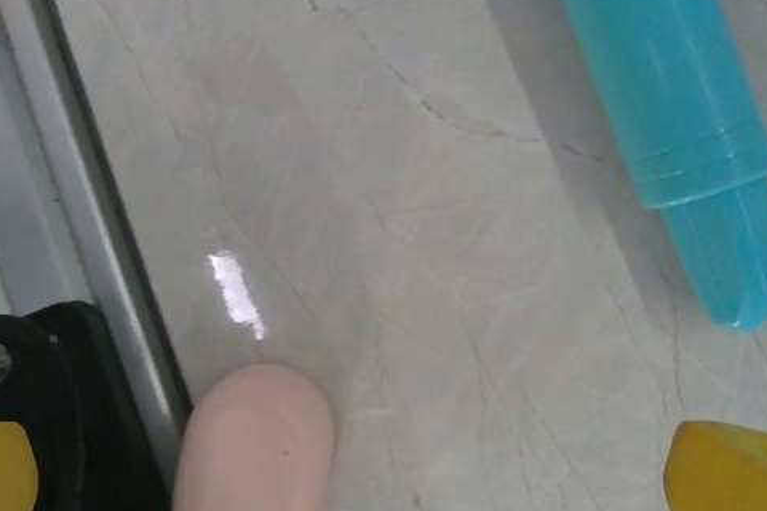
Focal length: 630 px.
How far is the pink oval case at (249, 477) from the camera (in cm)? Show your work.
True size ≈ 4.2 cm
Endpoints: (178, 466), (328, 490)
Apparent size = sqrt((328 - 178)^2 + (490 - 466)^2) = 152 px
Distance = focal length * true size / apparent size = 630 * 4.2 / 152 = 17.4 cm
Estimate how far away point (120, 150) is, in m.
0.198
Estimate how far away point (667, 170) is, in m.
0.151
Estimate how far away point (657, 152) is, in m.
0.153
